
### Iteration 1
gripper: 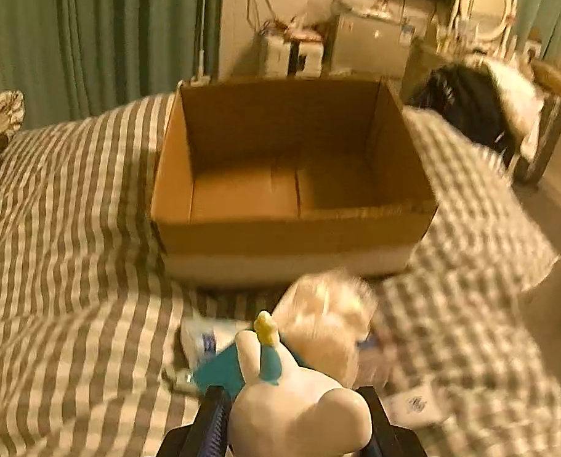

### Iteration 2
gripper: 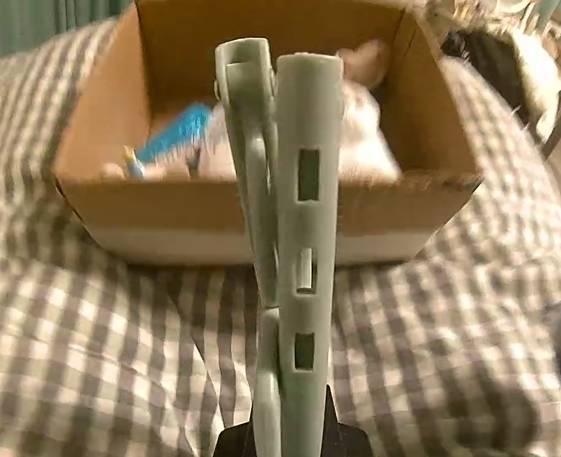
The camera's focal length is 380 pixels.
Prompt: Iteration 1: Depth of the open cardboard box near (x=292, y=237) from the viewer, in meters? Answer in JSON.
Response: {"answer_m": 0.275}

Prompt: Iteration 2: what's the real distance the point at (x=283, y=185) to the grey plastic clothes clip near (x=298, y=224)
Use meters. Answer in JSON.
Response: {"answer_m": 0.008}

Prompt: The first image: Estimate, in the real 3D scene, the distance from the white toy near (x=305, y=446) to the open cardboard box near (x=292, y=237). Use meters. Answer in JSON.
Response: {"answer_m": 0.196}

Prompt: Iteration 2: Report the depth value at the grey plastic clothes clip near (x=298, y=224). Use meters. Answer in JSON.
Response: {"answer_m": 0.069}

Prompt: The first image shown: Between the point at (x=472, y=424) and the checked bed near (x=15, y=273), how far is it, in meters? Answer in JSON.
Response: {"answer_m": 0.438}

